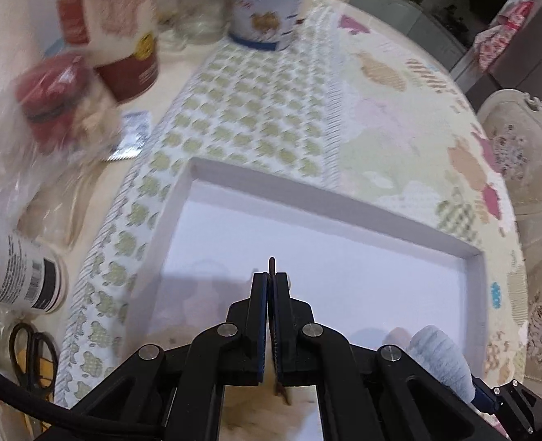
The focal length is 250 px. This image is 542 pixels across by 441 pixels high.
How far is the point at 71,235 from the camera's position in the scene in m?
0.157

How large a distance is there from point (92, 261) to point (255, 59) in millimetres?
303

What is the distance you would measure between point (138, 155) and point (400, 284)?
27.2 cm

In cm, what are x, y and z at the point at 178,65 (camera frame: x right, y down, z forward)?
(-11.7, -19.5, 26.0)

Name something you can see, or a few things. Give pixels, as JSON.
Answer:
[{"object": "blue scrunchie", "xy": [442, 358]}, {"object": "dark strand", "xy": [271, 266]}]

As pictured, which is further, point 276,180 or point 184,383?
point 276,180

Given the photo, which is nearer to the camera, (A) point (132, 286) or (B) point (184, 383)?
(B) point (184, 383)

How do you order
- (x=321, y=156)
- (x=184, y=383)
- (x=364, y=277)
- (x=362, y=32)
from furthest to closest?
(x=362, y=32) > (x=321, y=156) > (x=364, y=277) > (x=184, y=383)

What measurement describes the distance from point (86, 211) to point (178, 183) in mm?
94

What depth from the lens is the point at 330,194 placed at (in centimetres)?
19.5

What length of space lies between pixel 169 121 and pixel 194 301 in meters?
0.171

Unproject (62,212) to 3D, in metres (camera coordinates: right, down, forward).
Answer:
(-0.170, -0.006, 0.153)

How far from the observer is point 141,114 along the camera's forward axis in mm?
219

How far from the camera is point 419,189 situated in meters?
0.271

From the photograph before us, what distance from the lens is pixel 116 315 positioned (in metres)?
0.148

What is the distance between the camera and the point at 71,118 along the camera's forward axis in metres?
0.135

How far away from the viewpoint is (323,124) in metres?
0.267

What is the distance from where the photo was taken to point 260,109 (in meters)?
0.253
